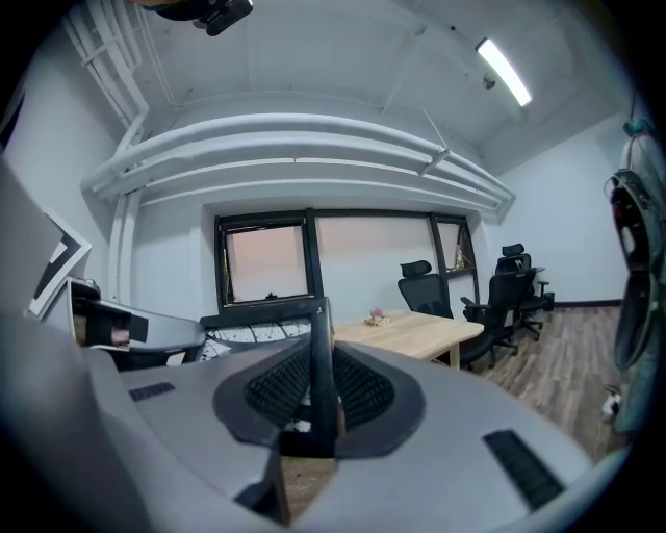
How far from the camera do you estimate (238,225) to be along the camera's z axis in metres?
1.354

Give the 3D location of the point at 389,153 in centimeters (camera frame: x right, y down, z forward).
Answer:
(51.6, -93.4, 109.9)

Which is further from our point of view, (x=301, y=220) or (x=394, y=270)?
(x=394, y=270)

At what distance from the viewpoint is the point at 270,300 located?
1.421 metres

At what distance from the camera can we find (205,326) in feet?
0.432

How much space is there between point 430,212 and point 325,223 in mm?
1545

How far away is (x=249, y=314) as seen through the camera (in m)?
0.129

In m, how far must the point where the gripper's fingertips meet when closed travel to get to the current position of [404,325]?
0.920

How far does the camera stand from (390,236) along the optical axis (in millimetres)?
1793

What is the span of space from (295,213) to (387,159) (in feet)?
3.247

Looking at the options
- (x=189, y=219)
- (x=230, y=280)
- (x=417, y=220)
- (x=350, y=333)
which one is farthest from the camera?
(x=417, y=220)

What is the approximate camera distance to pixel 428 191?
64.44 inches

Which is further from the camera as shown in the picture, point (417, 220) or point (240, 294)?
point (417, 220)

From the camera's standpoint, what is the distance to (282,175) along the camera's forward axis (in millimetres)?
1206

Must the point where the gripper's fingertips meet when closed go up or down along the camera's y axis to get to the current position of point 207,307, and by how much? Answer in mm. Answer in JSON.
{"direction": "down", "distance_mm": 270}

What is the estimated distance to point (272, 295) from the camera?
5.008ft

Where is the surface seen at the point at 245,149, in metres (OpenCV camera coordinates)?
(-0.558, -0.787, 0.850)

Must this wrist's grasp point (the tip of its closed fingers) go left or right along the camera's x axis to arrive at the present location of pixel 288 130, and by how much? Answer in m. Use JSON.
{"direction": "left", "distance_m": 0.236}

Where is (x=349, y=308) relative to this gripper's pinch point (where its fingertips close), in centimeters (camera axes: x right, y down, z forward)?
(22.4, 38.2, 144.7)

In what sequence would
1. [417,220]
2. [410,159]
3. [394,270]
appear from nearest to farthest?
1. [410,159]
2. [394,270]
3. [417,220]

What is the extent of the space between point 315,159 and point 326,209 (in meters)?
0.535

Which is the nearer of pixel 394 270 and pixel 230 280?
pixel 230 280

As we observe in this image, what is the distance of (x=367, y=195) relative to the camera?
140.1 centimetres

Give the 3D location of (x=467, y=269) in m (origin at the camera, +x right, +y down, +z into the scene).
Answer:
(2.273, 0.055, 2.062)

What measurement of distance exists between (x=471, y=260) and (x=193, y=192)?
148.59 inches

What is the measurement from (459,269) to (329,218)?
2.147 m

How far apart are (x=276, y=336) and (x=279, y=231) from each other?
5.128 feet
